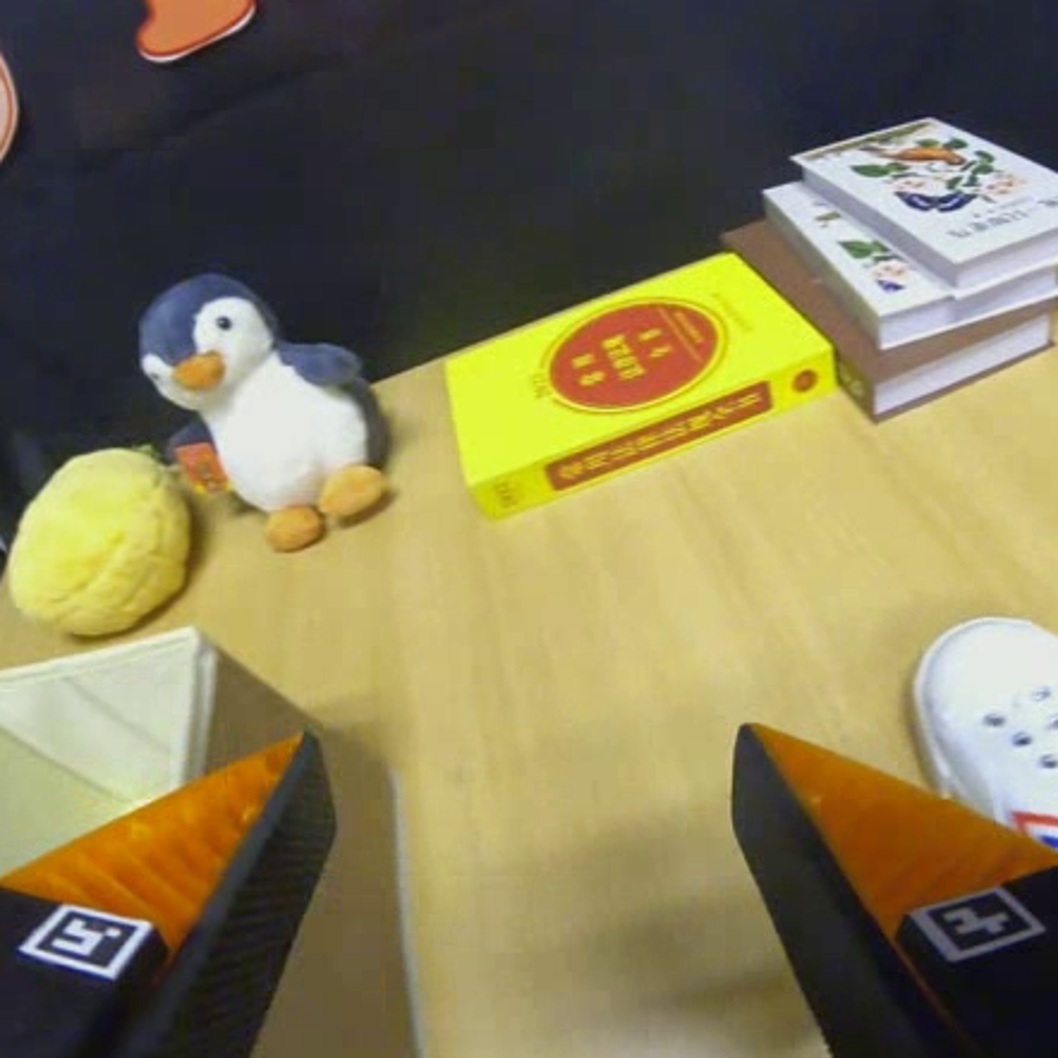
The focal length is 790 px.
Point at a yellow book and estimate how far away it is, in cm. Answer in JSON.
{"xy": [585, 393], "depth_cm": 53.4}
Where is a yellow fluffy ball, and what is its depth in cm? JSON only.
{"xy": [96, 561], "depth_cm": 50.0}
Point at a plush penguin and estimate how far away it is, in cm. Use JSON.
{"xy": [276, 393], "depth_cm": 53.8}
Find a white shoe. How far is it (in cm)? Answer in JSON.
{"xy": [1042, 759], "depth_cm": 22.2}
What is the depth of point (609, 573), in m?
0.45
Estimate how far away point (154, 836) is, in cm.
9.7
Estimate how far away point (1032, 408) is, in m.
0.43
